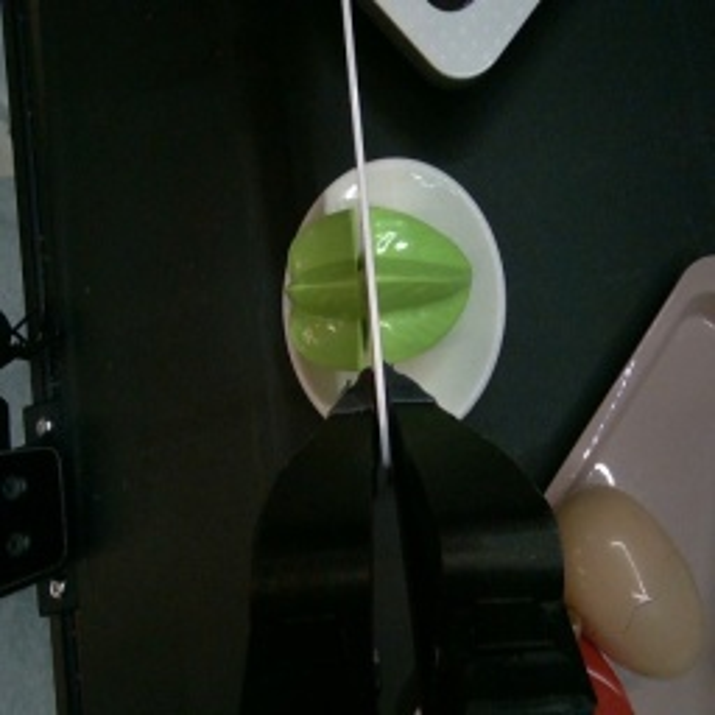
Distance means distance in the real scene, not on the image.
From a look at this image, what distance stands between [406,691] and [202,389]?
150 millimetres

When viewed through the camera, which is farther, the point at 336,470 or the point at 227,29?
the point at 227,29

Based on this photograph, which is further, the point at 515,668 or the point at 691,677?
the point at 691,677

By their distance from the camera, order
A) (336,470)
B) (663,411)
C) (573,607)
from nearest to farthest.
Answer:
(336,470), (573,607), (663,411)

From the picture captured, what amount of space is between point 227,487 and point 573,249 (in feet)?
0.656

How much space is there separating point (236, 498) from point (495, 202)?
0.177m

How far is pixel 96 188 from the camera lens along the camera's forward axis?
24.3 centimetres

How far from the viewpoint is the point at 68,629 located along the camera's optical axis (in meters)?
0.217

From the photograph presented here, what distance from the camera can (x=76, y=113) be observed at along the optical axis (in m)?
0.249

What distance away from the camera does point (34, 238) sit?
0.241m

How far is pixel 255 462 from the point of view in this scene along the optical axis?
22.2 centimetres

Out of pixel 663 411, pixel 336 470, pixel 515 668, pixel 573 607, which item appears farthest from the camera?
pixel 663 411

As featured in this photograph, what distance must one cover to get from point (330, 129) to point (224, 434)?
5.31 inches

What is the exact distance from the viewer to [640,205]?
0.227m

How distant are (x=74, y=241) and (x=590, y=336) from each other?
27.8 cm

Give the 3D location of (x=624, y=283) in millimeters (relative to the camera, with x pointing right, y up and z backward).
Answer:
(135, 28, -223)

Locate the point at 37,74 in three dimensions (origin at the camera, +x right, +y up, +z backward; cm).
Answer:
(-18.8, 12.3, -25.3)

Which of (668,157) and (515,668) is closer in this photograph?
(515,668)

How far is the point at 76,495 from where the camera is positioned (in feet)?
0.732

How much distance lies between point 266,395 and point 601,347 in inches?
6.73

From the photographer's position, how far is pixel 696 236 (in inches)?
8.82

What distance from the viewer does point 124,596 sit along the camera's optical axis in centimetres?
21.8

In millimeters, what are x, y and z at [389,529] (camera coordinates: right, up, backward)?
(15, -64, -216)
